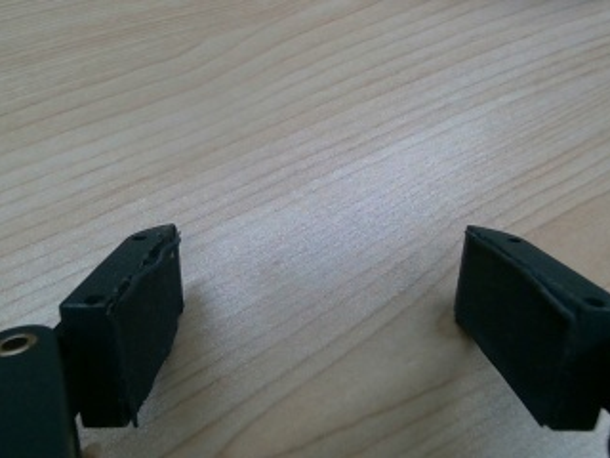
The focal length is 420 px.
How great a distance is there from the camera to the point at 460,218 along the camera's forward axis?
0.409ft

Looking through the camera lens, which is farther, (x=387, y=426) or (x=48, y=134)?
(x=48, y=134)

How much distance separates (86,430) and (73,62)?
130 mm

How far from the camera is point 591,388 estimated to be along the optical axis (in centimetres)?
6.8

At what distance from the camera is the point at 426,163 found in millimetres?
134

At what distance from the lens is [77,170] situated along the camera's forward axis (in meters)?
0.125

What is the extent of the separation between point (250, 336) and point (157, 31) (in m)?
0.127

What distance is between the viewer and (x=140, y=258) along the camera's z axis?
7.5 centimetres

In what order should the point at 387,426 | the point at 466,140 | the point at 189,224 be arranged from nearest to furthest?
the point at 387,426 < the point at 189,224 < the point at 466,140

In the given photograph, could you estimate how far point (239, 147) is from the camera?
13.3 centimetres

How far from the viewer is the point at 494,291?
0.082 metres

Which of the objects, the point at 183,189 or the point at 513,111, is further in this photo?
the point at 513,111

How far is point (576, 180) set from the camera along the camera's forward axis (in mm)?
134

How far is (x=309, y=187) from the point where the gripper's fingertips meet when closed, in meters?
0.024

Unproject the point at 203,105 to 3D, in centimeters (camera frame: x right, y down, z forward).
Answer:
(-3.5, -4.3, 14.1)

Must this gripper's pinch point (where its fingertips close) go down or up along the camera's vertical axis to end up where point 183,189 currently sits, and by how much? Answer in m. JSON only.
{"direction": "up", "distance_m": 0.019}

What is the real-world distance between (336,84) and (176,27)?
6.9 cm

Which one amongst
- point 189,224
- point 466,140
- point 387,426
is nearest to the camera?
point 387,426

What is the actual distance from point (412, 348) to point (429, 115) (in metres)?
0.081

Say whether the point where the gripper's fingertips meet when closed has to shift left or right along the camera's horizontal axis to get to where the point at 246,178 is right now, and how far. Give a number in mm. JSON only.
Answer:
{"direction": "left", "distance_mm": 20}

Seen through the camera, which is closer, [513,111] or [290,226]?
[290,226]

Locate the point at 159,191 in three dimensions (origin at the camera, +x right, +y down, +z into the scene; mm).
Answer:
(-44, -11, 123)

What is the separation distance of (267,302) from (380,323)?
2.9 cm

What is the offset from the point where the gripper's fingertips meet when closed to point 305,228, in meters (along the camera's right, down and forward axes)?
(-0.002, -0.008, 0.006)

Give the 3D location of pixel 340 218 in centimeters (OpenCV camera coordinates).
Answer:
(1.0, -0.3, 12.2)

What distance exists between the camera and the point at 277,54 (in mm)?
156

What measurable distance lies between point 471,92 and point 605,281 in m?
0.075
